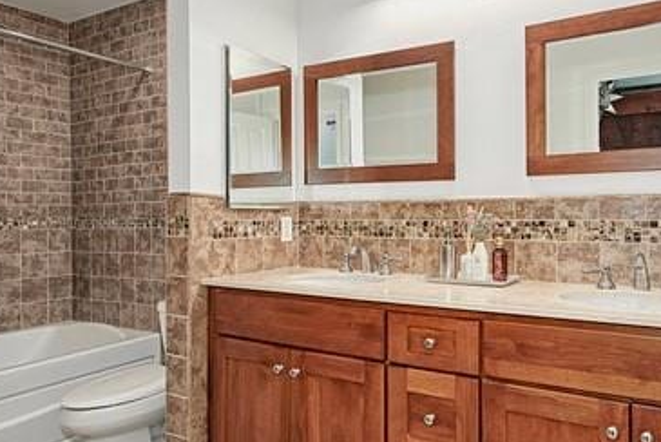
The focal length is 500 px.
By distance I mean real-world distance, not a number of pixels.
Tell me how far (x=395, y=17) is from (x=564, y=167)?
1.05m

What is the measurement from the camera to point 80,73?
371 centimetres

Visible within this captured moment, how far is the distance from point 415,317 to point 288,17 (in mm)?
1735

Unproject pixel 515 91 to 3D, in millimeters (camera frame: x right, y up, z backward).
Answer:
(760, 529, -1938)

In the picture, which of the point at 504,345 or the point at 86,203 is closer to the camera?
the point at 504,345

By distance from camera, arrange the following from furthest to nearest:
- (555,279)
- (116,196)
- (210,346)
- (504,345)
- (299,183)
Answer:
(116,196) > (299,183) > (210,346) > (555,279) > (504,345)

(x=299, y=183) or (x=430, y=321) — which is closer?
(x=430, y=321)

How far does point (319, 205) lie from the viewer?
8.39ft

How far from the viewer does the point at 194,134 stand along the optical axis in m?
2.14

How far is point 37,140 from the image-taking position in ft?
11.9

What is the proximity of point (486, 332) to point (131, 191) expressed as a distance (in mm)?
2654

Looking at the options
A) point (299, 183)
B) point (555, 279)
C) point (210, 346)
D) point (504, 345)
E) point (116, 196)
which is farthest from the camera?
point (116, 196)

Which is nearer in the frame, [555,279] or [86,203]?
[555,279]

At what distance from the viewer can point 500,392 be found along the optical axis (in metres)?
1.40

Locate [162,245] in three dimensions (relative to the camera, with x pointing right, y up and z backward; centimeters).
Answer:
(-99, -14, -326)

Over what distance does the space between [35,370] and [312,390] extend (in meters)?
1.65

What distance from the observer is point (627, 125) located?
5.50 feet

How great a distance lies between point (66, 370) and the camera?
285cm

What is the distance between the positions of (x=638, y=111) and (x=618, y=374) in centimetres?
99

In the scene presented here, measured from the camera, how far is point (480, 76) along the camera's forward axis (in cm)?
203

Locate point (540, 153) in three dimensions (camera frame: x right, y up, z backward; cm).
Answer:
(83, 27, -186)

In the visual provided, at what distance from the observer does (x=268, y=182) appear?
2.45 metres

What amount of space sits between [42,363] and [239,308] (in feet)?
4.44
